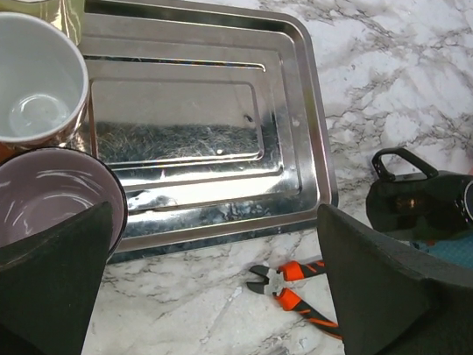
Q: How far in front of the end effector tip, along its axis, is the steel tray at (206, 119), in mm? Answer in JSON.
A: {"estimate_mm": 191}
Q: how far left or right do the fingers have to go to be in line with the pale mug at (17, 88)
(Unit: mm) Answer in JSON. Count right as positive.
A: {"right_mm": -156}
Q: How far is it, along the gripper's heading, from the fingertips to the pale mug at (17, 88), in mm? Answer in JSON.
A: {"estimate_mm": 133}
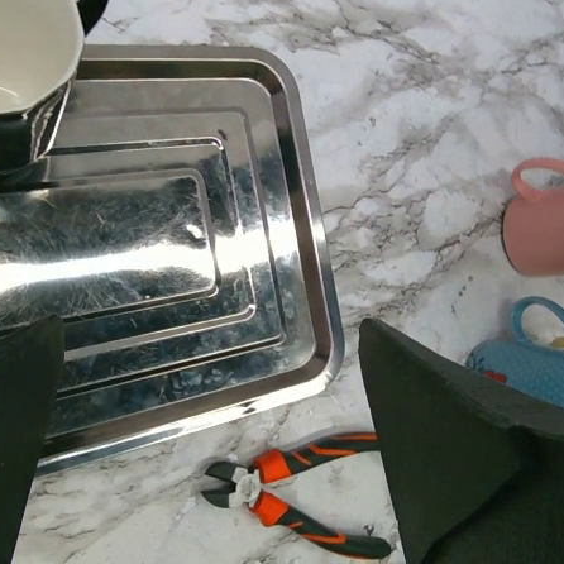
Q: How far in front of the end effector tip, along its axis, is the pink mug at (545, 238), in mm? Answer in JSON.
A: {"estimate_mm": 210}
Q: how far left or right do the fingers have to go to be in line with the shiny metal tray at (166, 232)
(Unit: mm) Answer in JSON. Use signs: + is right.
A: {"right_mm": -38}
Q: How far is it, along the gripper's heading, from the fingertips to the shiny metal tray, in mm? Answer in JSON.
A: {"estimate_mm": 153}
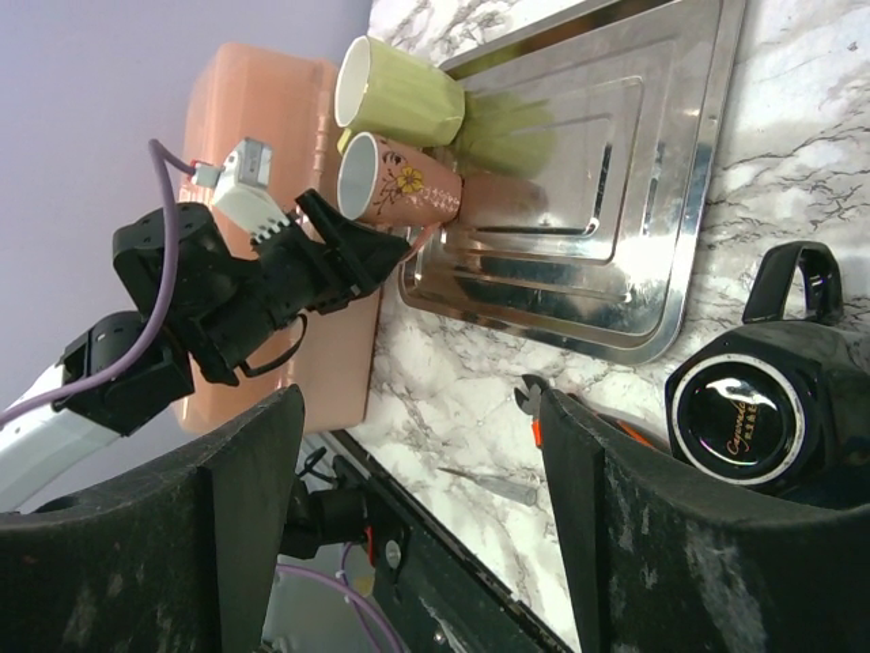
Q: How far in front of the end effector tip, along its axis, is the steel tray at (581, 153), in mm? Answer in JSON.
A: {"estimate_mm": 282}
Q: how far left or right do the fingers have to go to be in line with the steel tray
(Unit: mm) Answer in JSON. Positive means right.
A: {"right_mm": 115}
